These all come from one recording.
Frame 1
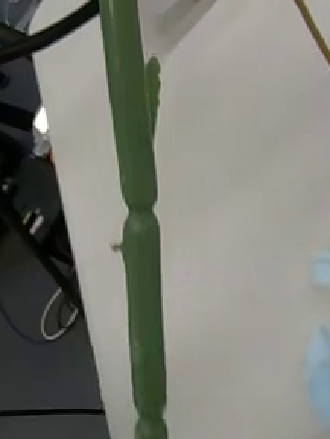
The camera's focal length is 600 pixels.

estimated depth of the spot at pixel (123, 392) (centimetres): 43.8
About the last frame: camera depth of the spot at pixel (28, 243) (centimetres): 152.1
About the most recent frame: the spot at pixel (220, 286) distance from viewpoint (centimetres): 41.7
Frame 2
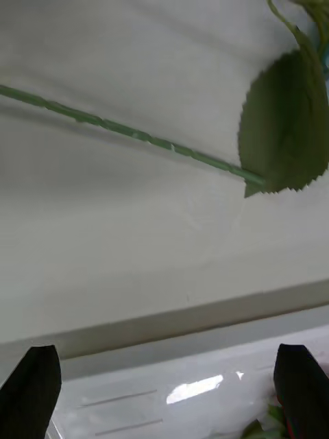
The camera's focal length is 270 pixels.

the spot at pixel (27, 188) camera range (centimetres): 19.2
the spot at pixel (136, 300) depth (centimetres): 23.8
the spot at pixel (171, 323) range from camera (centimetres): 25.2
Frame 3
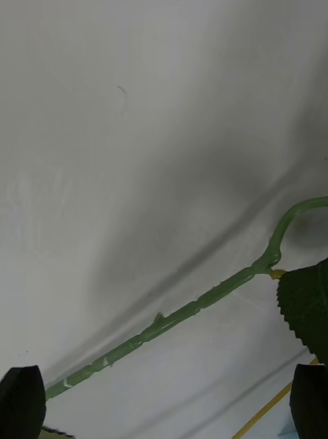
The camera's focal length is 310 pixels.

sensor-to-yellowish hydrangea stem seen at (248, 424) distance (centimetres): 20.8
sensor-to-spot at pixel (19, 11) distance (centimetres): 10.1
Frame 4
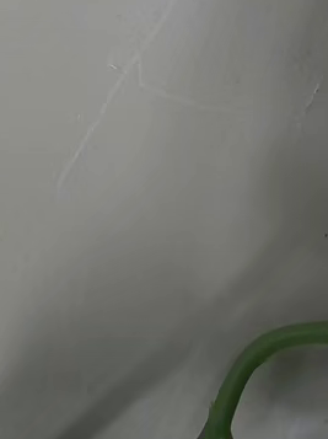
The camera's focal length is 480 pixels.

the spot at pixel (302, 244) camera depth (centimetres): 10.4
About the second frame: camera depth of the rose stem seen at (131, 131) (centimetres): 18.5
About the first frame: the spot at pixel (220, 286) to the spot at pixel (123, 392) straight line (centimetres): 11.1
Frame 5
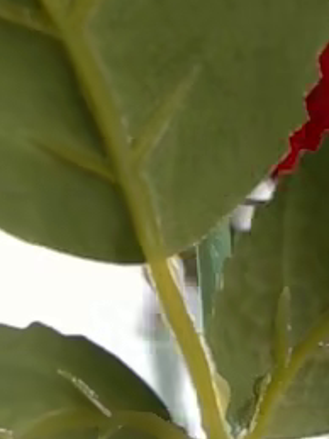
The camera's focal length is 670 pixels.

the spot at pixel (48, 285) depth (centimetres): 28.7
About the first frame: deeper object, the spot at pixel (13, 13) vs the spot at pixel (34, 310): spot at pixel (13, 13)
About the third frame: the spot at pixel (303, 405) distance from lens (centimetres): 9.2
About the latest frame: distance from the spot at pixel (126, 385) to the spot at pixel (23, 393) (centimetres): 1.7
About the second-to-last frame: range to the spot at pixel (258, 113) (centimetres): 9.5
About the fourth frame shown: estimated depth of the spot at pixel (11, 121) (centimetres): 8.7
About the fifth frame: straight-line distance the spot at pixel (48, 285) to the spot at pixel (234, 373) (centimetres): 19.8
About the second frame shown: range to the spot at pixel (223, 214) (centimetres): 21.6
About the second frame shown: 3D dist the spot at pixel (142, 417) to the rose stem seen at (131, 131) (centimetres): 29.6
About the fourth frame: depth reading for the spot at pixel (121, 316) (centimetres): 10.3
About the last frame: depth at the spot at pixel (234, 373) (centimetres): 9.8
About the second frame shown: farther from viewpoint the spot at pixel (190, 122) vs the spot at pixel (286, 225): spot at pixel (286, 225)
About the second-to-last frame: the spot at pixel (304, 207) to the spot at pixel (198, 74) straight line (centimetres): 3.5
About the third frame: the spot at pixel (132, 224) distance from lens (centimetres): 13.7
